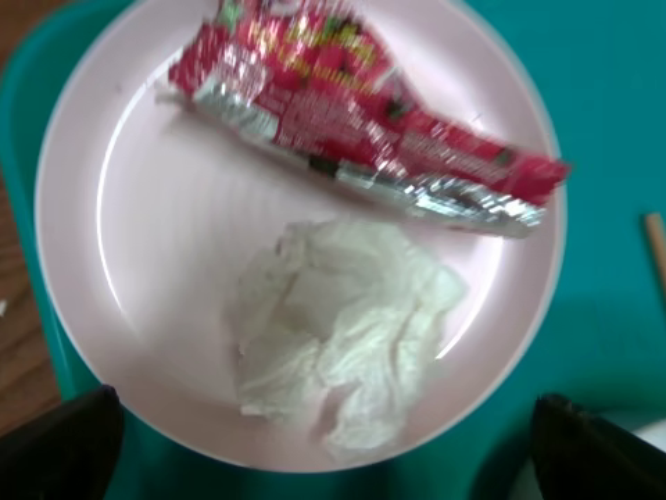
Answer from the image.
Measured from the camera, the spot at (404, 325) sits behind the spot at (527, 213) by 39mm.
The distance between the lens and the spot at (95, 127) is 165mm.
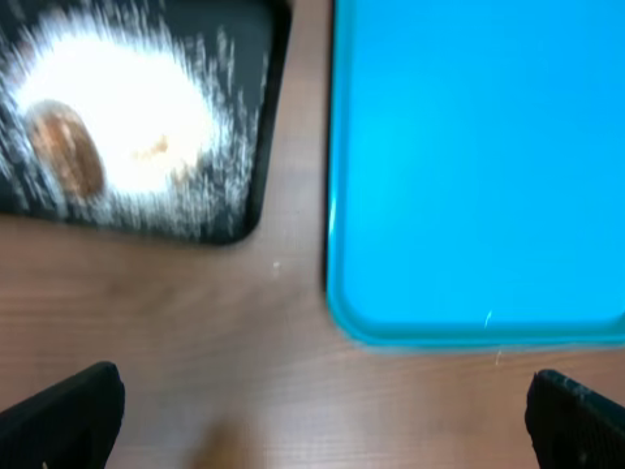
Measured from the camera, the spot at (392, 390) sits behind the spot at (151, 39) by 46mm.
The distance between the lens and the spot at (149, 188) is 298mm.
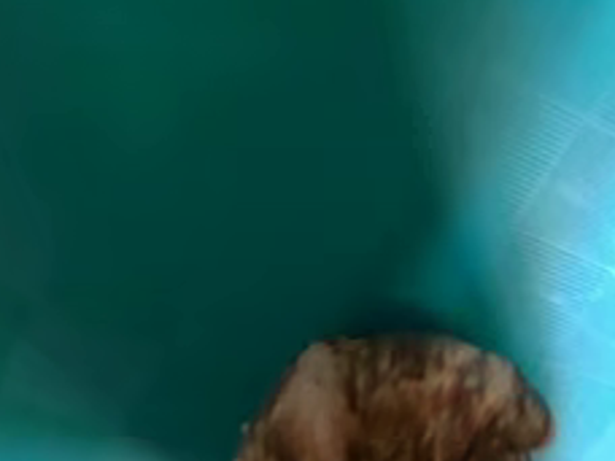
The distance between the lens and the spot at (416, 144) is 78mm.
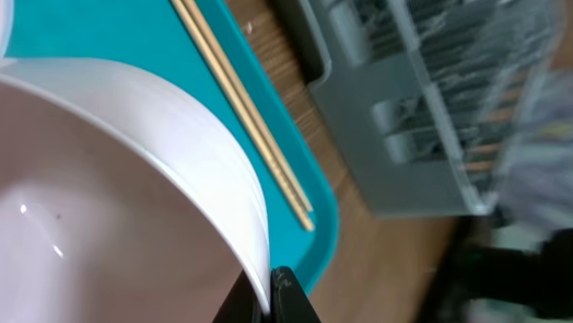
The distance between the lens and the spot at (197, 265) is 117mm.
